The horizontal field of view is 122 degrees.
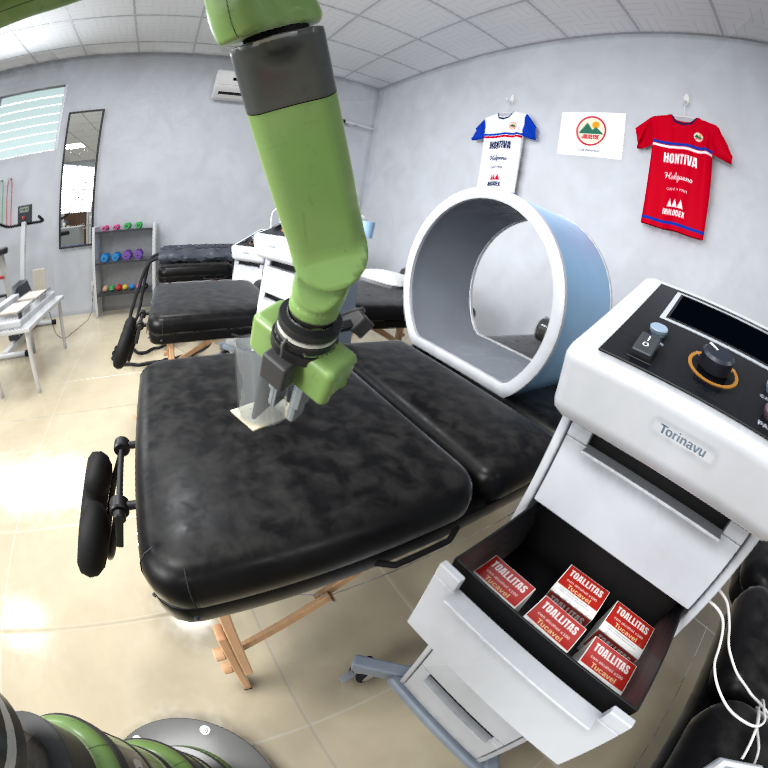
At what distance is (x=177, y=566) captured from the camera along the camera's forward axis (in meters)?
0.359

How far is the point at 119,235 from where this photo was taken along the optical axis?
288.6 cm

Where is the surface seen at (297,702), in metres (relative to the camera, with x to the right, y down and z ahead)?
(-0.222, 0.818, 0.654)

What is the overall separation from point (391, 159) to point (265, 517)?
4222mm

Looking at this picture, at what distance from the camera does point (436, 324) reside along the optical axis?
130.7 cm

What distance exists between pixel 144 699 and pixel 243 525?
75.8 centimetres

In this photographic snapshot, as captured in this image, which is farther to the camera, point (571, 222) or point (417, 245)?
point (417, 245)

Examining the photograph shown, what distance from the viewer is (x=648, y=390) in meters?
0.267

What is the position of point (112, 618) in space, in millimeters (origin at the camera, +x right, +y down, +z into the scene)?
(-812, 701, 699)

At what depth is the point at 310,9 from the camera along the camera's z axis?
5.20 inches

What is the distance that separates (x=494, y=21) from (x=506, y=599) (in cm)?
334.2

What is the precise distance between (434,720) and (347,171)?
98.5 cm

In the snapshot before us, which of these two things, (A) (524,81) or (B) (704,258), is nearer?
(B) (704,258)

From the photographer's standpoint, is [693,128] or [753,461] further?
[693,128]

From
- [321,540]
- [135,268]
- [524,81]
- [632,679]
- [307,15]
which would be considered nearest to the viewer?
[307,15]

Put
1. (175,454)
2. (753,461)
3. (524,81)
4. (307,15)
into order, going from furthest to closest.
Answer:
(524,81) → (175,454) → (753,461) → (307,15)

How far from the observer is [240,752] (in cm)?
46.4

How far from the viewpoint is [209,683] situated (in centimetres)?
63.8

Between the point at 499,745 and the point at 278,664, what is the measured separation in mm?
609

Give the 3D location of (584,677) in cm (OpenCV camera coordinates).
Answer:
(18.1, 26.5, 21.3)

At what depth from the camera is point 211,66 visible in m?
2.494

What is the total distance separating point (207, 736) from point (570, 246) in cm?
150.3

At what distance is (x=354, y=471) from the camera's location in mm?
588
